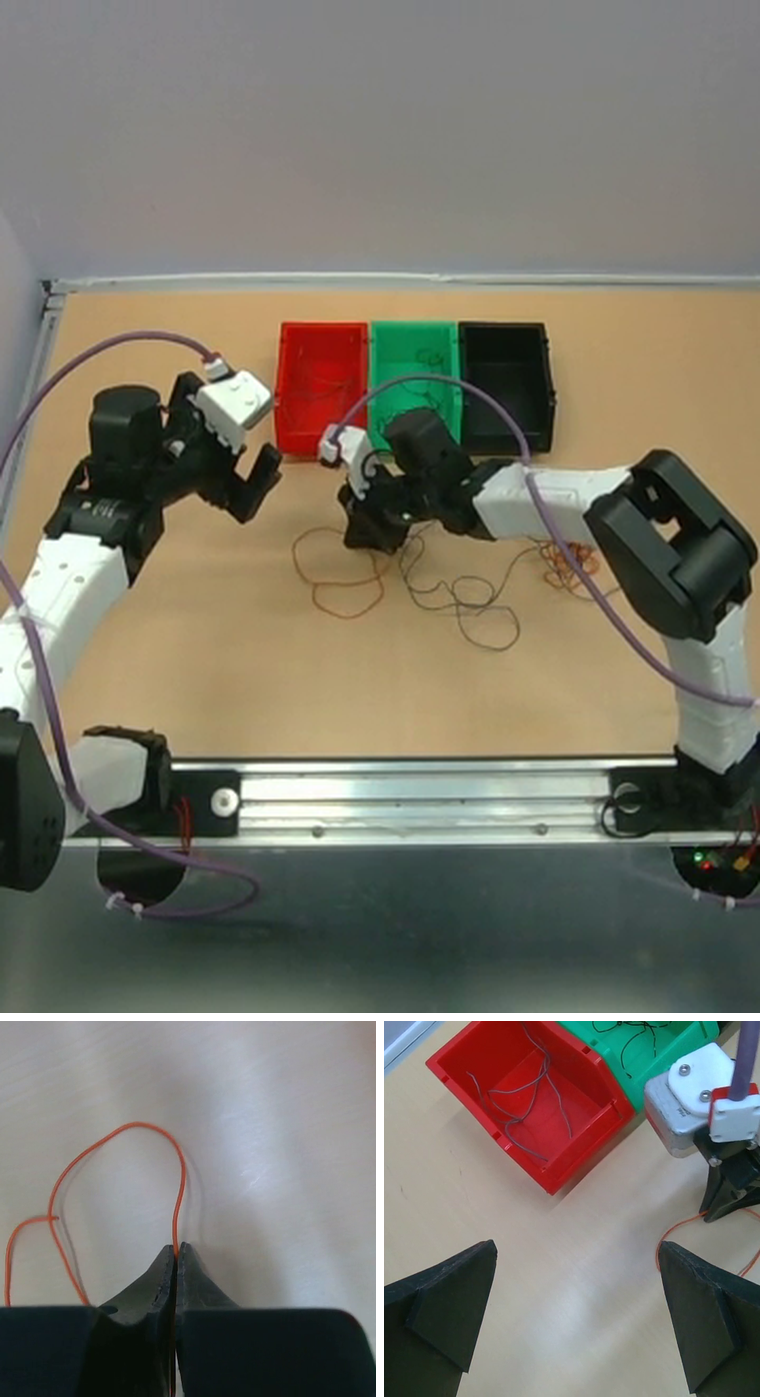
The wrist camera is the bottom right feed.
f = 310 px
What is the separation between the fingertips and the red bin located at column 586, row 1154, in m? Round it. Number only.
0.17
